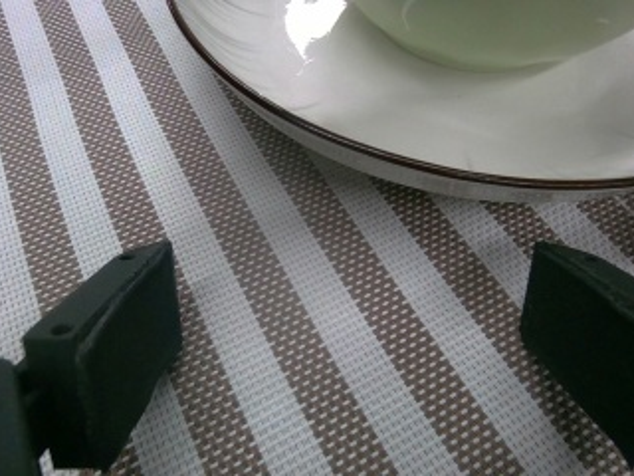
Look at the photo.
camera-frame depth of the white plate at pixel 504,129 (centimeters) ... 12.8
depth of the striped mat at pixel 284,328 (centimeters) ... 10.2
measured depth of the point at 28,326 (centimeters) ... 10.1
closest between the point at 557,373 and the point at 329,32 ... point at 557,373
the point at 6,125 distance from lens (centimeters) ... 13.1
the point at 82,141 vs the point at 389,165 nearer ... point at 389,165
